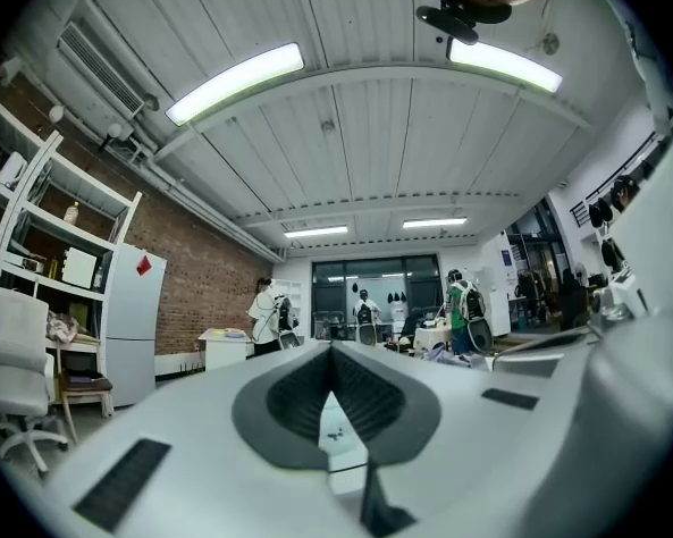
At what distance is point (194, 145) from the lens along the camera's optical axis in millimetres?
1369

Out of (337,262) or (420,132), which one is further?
(337,262)

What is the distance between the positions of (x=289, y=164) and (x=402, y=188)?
5.561 ft

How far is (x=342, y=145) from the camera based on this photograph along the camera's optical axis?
1694 mm

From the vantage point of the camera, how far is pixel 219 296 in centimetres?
266.3

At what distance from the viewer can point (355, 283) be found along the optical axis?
4.49 metres

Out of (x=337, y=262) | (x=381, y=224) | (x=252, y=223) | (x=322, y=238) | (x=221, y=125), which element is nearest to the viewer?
(x=221, y=125)

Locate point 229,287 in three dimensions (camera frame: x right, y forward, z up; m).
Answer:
(-2.034, 2.937, -0.378)

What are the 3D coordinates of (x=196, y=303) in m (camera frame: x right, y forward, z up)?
(-2.156, 2.181, -0.566)

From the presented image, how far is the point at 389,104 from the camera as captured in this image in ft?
3.93

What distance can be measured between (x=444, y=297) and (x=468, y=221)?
1.90 metres

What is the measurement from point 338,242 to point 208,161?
327.2cm

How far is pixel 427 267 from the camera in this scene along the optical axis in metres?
4.34

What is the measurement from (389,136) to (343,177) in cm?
83.6

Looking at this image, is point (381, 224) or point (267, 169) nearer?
point (267, 169)

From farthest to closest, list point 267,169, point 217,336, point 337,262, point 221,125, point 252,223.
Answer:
point 337,262 → point 252,223 → point 267,169 → point 217,336 → point 221,125

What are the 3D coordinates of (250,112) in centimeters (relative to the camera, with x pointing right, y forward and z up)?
(-84.0, 119.1, 154.0)

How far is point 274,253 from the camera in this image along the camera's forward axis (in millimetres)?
3864

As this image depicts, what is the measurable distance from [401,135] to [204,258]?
10.793 feet

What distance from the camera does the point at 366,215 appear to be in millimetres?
3149

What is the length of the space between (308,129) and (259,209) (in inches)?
69.37

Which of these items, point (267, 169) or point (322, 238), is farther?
point (322, 238)

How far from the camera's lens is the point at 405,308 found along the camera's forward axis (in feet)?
13.15
